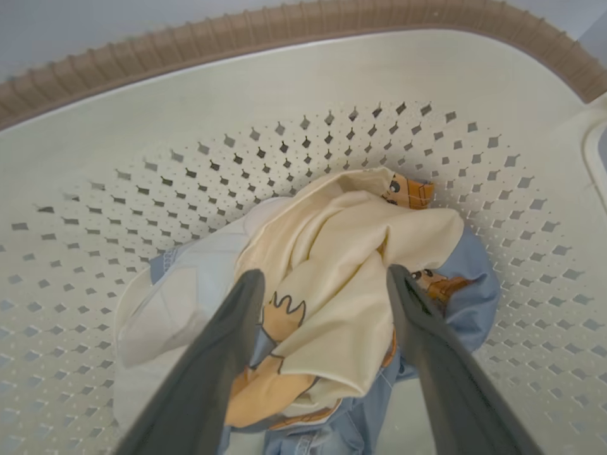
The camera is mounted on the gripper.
1. Let me know the depth of the spot at pixel (265, 50). Measure in mm.
111
2. The spot at pixel (78, 351) is how far from the camera? Measure in mm.
194
3. dist the spot at pixel (369, 74) to the spot at pixel (117, 421)? Measure in mm.
250
4. Which has more distance from the camera: the spot at pixel (570, 172) or the spot at pixel (117, 421)?
spot at pixel (117, 421)
5. Find the real distance, not the image one, between the spot at pixel (570, 172) and the spot at pixel (220, 188). Measure in mm.
173
6. What's the straight distance from the spot at pixel (265, 50) over to the spot at pixel (78, 351)? Measure in mm.
200
7. Compare the depth of the spot at pixel (21, 210) and the spot at pixel (220, 188). Which is farther?
spot at pixel (220, 188)
8. Checking: how far is the spot at pixel (369, 74) from my camera right now? Measure in mm.
129
